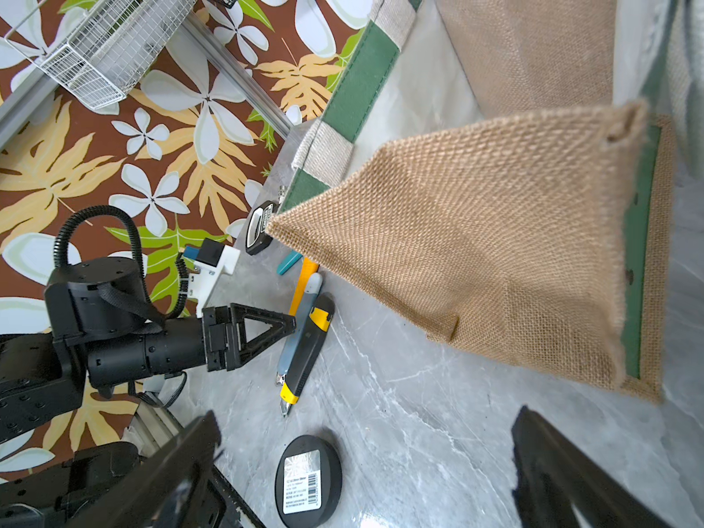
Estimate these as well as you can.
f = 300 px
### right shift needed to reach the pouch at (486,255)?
Yep

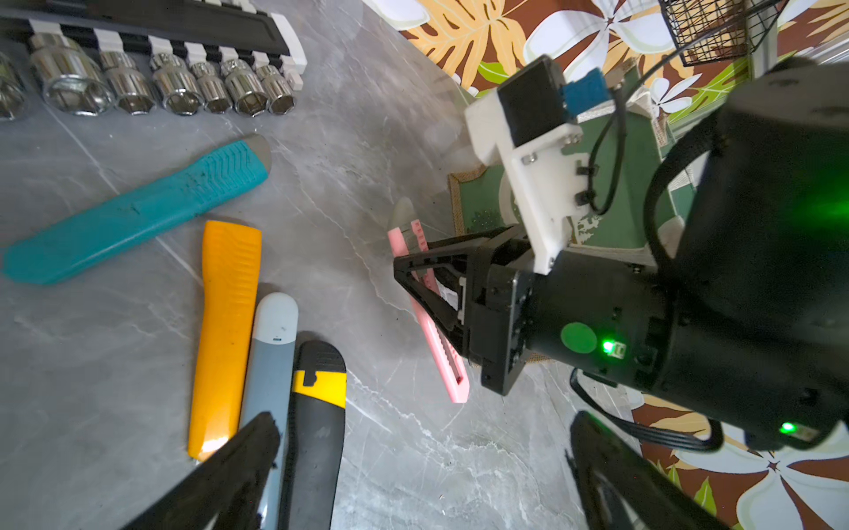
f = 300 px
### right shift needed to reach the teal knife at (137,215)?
Nope

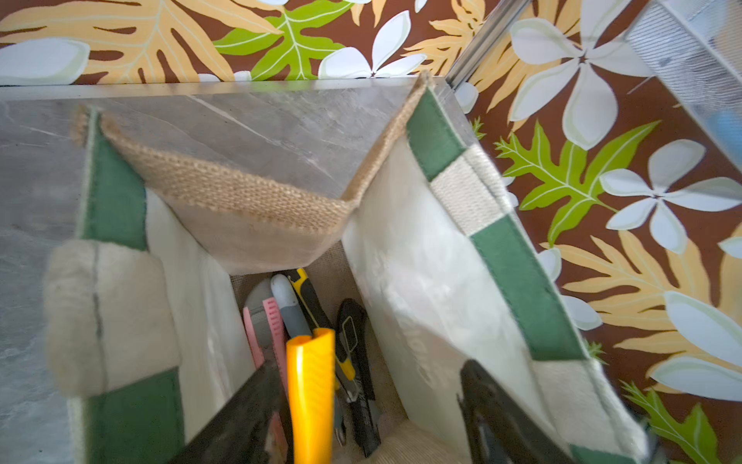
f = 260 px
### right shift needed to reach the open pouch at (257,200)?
Nope

